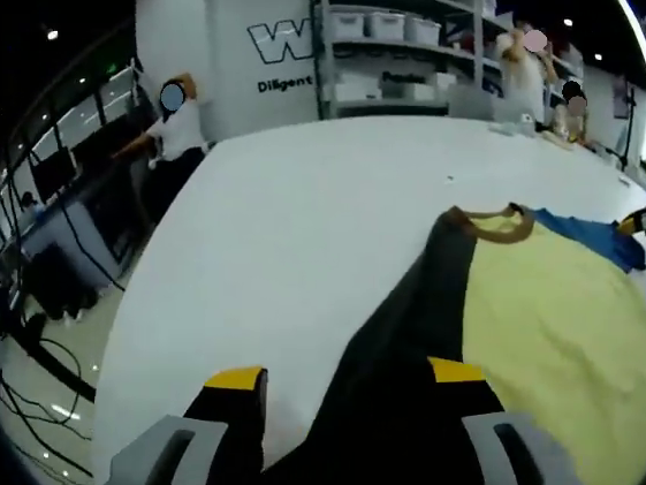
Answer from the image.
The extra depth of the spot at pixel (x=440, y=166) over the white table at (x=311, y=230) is 127 millimeters.
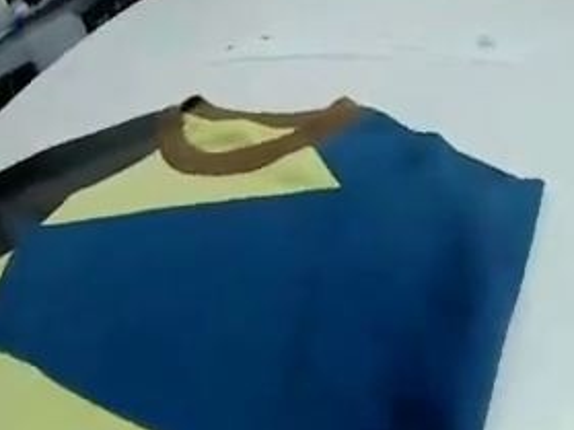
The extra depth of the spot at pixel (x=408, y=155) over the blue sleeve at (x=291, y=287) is 38 millimeters.
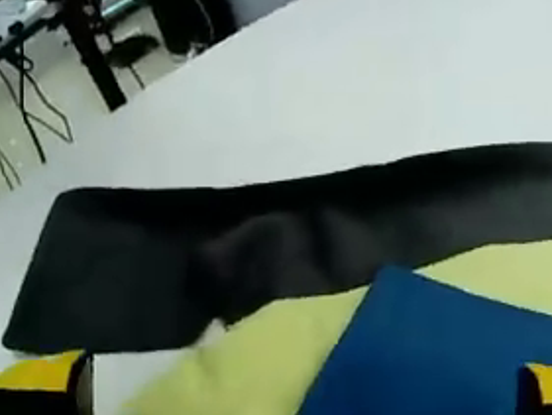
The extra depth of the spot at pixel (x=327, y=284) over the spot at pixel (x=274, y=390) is 27 millimeters.
